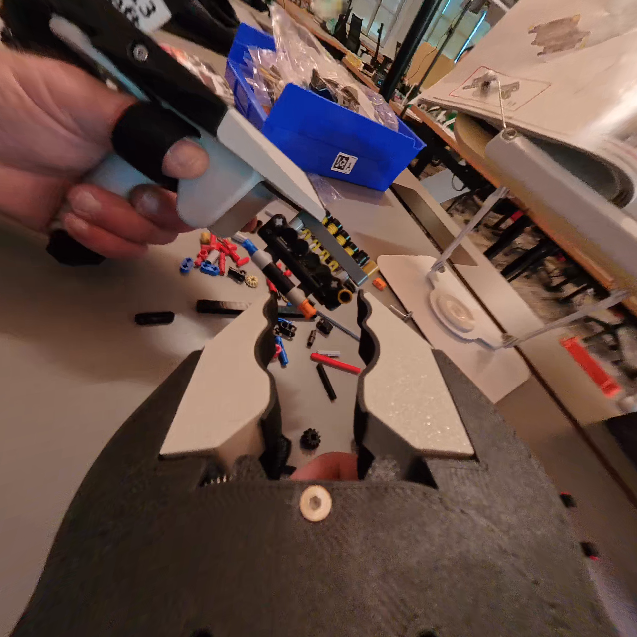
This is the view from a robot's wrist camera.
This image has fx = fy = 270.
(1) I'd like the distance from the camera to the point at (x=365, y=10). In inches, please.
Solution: About 194.7 inches.
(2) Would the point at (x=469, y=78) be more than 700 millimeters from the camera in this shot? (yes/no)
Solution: no
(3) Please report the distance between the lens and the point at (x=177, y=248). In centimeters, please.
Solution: Estimated at 23.3 centimeters.
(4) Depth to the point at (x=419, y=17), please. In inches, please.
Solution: The camera is 31.7 inches from the point at (x=419, y=17).
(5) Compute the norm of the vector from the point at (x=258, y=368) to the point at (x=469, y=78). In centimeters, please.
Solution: ~38.8 centimeters
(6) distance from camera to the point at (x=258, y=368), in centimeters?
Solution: 8.4 centimeters.
